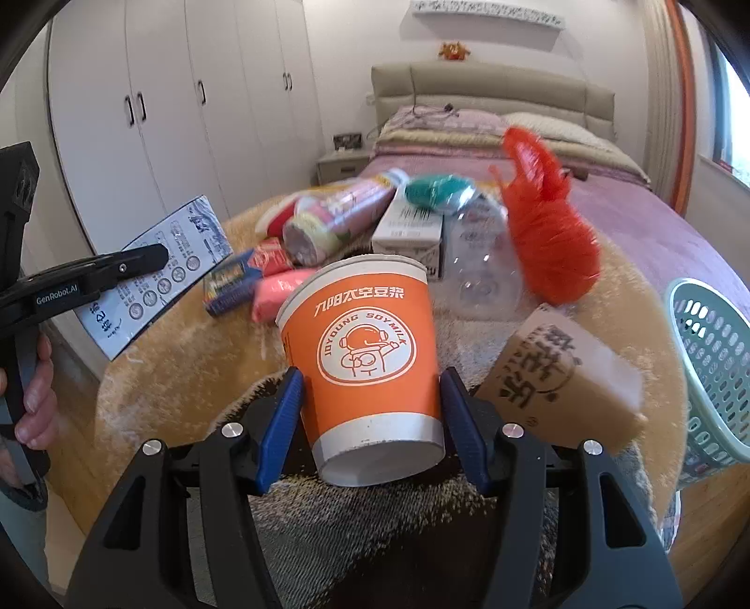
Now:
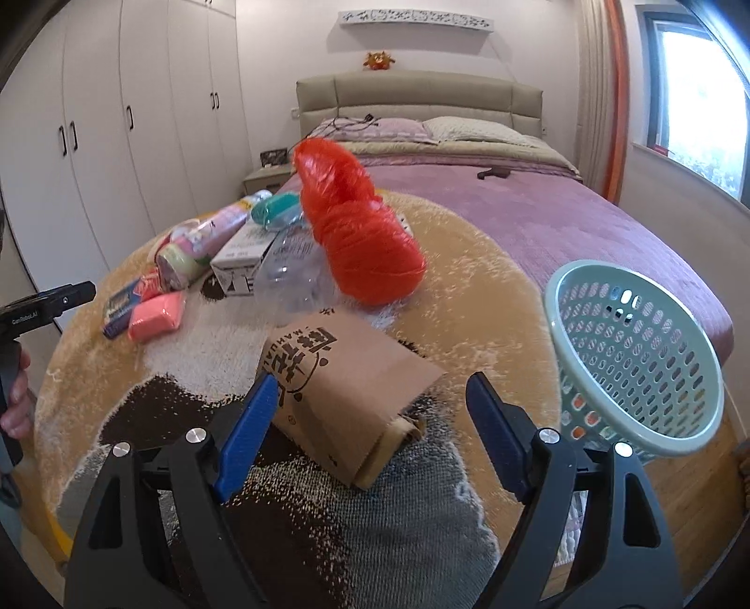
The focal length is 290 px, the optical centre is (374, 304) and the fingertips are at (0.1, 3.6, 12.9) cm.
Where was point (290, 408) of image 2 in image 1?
[534, 410]
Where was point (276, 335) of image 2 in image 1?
[521, 330]
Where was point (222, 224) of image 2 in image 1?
[362, 198]
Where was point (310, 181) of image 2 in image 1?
[528, 174]
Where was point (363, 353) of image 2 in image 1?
[595, 353]
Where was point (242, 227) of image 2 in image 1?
[390, 205]
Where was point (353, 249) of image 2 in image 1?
[559, 248]
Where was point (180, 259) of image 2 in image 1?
[320, 231]
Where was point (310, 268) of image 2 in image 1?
[503, 259]
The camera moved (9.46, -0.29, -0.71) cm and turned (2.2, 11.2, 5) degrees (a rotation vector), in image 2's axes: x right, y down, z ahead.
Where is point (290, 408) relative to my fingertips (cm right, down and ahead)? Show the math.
In image 1: (534, 410)
Lens distortion: too large to triangulate
Depth ~ 12.7 cm
Right of the camera ~ -4.0 cm
Down from the camera ~ 5.0 cm
From the fingertips = (right, down, depth) - fingertips = (-4.0, 5.0, 12.7) - (0.1, 3.6, 12.9) = (-4.1, 1.4, -0.2) cm
Between the fingers? maybe
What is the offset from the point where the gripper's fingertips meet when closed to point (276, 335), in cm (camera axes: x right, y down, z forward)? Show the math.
In image 1: (521, 330)
Lens distortion: too large to triangulate
Depth ~ 13.9 cm
Right of the camera ~ -4.9 cm
Down from the camera ~ 1.5 cm
From the fingertips = (right, down, depth) - fingertips = (-4.9, 1.5, 13.9) - (0.1, 3.6, 12.9) = (-5.0, -2.1, 1.0) cm
Between the fingers? no
